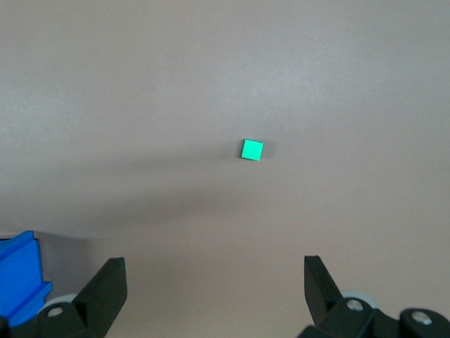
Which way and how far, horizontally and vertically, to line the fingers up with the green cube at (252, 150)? Correction is 4.9 cm to the right and 1.1 cm up.
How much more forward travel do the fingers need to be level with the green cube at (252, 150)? Approximately 43.7 cm.
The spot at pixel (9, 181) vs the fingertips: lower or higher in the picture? In the picture, the spot at pixel (9, 181) appears higher than the fingertips.
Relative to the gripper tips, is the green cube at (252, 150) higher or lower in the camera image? In the camera image, the green cube at (252, 150) appears higher than the gripper tips.
